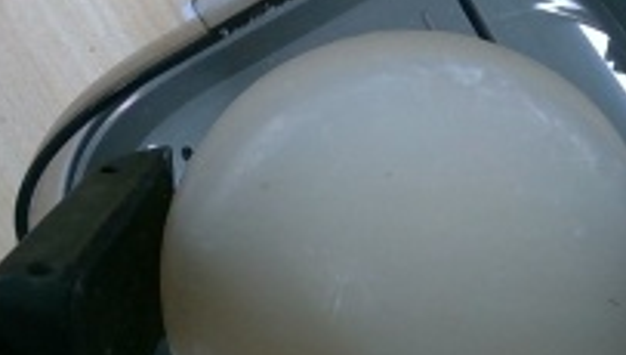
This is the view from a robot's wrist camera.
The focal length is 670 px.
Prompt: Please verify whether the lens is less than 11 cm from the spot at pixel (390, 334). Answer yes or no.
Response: yes

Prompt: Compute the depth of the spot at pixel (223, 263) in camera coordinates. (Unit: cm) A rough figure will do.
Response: 8

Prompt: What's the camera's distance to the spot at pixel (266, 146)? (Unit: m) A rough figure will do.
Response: 0.07

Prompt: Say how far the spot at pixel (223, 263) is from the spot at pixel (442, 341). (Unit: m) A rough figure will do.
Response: 0.03

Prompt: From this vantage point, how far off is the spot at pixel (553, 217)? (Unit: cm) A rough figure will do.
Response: 7

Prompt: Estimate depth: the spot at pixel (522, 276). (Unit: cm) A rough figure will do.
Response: 7

